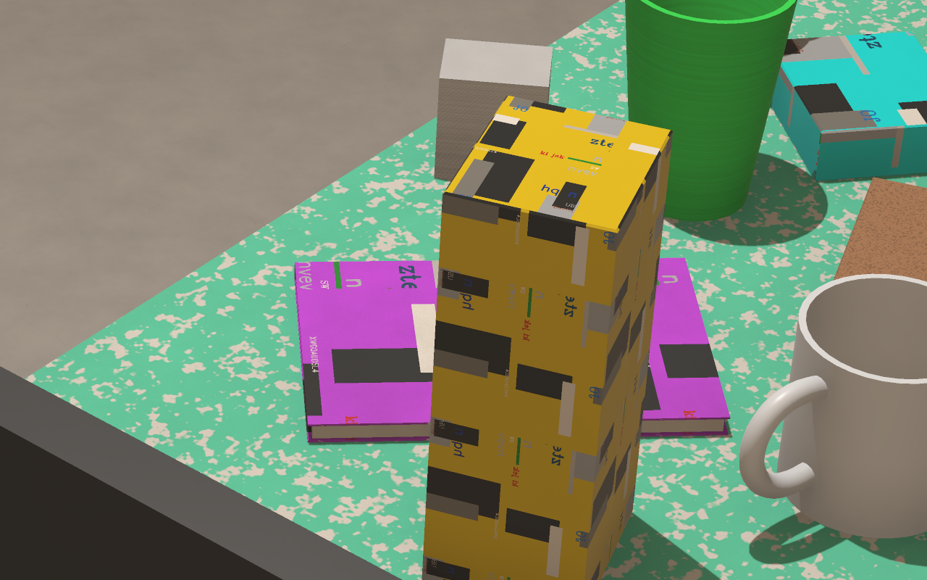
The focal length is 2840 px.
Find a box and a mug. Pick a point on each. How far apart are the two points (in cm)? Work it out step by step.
Box: at (542, 344), depth ≈ 101.1 cm
Mug: at (850, 412), depth ≈ 109.9 cm
Difference across the image ≈ 12.5 cm
Depth difference = 109.9 − 101.1 = 8.8 cm
Straight-line distance = √(difference across the image² + depth difference²) = √(12.5² + 8.8²) = 15.3 cm
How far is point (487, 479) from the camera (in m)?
1.052
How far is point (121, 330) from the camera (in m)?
1.219
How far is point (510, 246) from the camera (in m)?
0.993
